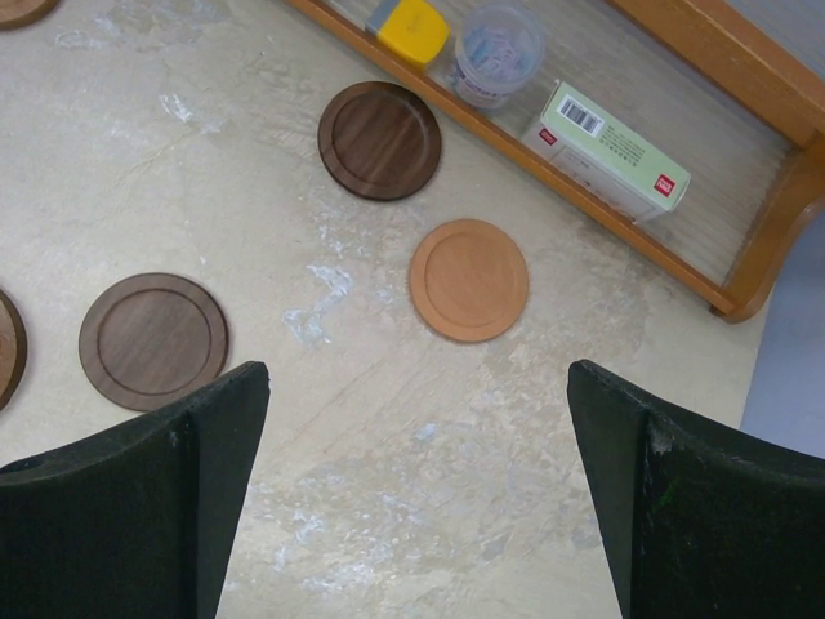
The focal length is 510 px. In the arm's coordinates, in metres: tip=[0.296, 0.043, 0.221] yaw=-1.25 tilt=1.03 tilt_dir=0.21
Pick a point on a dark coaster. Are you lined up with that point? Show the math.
Dark coaster: pixel (379, 134)
Spot straight below the gripper: (364, 376)
Gap right in the picture ≈ 0.008 m
Gap up in the picture ≈ 0.173 m
Picture right, in the arm's axes = (cos(yaw), sin(yaw)) = (cos(-1.25), sin(-1.25)) = (0.315, -0.949)
Picture up, in the arm's axes = (-sin(yaw), cos(yaw)) = (0.949, 0.315)
Move = gap right × picture right + gap up × picture up = 0.008 × (0.315, -0.949) + 0.173 × (0.949, 0.315) = (0.167, 0.047) m
Goal = tip + move = (0.296, 0.043) + (0.167, 0.047) = (0.463, 0.090) m
Length of the move = √(0.167² + 0.047²) = 0.173 m
Lined up (within 0.02 m)? 0.173 ≥ 0.02, so no
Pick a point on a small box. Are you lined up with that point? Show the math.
Small box: pixel (576, 136)
Spot straight below the gripper: (364, 376)
Gap right in the picture ≈ 0.136 m
Gap up in the picture ≈ 0.160 m
Picture right, in the arm's axes = (cos(yaw), sin(yaw)) = (cos(-1.25), sin(-1.25)) = (0.315, -0.949)
Picture up, in the arm's axes = (-sin(yaw), cos(yaw)) = (0.949, 0.315)
Move = gap right × picture right + gap up × picture up = 0.136 × (0.315, -0.949) + 0.160 × (0.949, 0.315) = (0.195, -0.079) m
Goal = tip + move = (0.296, 0.043) + (0.195, -0.079) = (0.491, -0.036) m
Length of the move = √(0.195² + (-0.079)²) = 0.210 m
Lined up (within 0.02 m)? 0.210 ≥ 0.02, so no
